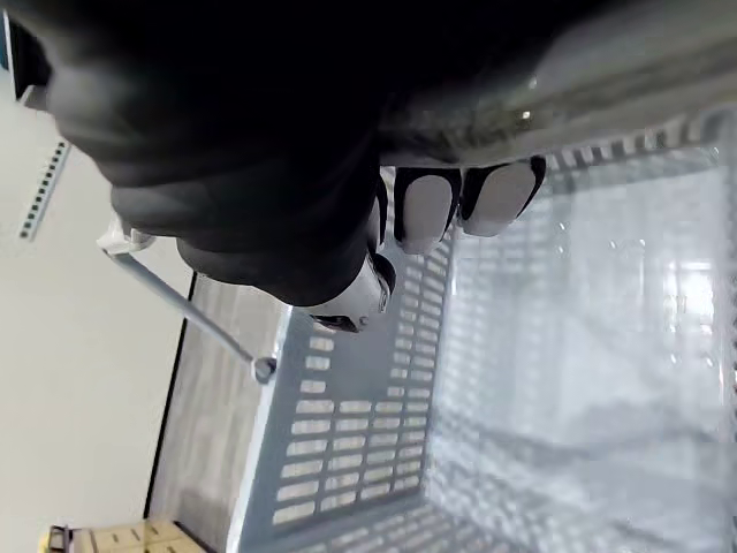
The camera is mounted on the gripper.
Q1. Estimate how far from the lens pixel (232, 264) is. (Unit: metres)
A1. 0.068 m.

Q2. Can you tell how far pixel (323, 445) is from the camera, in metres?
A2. 0.248 m.

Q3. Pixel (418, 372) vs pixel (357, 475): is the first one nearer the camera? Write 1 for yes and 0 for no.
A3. 0

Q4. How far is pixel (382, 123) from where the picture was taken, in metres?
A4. 0.067 m.

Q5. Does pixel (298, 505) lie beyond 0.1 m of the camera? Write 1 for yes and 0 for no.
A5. 1

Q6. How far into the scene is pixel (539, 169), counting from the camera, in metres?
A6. 0.091 m.

